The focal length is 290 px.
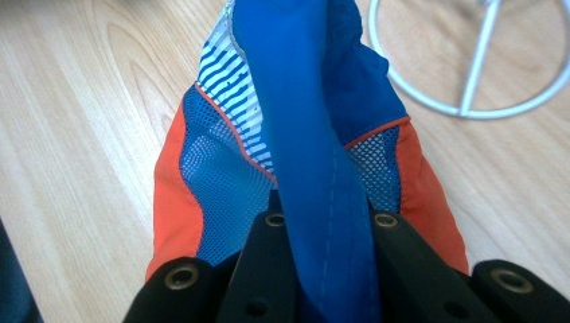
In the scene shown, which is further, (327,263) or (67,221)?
(67,221)

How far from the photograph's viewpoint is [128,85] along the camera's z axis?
210 millimetres

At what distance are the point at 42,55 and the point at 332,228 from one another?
0.262 metres

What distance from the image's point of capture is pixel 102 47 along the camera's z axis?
0.713 feet

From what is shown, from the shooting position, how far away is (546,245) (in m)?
0.173

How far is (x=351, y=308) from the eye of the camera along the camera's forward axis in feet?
0.209

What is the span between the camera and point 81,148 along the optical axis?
202 millimetres

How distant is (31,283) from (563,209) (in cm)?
33.5

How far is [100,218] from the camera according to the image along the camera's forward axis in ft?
0.629

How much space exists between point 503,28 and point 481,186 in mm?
113

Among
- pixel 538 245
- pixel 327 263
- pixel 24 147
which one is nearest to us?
pixel 327 263

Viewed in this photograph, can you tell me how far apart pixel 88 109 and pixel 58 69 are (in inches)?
1.66

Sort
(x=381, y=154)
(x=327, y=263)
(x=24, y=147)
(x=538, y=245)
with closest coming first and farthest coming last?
(x=327, y=263) < (x=381, y=154) < (x=538, y=245) < (x=24, y=147)

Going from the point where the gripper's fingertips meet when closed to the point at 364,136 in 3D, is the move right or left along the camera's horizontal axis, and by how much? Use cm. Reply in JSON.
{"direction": "right", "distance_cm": 2.4}

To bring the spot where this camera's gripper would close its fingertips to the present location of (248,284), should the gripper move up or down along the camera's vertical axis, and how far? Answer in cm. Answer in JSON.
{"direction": "down", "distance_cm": 1.7}

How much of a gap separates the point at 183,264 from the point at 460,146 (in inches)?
7.33

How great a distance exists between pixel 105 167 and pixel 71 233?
0.155 feet

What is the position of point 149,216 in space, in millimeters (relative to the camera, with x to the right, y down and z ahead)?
(-88, 36, 191)

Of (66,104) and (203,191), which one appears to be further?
(66,104)

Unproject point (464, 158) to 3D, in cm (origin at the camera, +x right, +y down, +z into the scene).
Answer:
(11.5, -0.2, 18.6)

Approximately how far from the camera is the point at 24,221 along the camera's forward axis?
194 mm

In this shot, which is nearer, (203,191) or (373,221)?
(373,221)

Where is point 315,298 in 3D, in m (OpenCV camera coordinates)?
(0.007, 0.030, 0.063)

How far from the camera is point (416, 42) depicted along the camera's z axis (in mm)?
204

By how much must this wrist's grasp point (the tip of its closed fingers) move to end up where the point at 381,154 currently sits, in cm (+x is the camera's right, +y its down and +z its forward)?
(3.0, -0.9, 0.6)

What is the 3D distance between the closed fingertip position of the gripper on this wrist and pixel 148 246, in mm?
130

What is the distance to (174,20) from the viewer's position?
0.220 meters
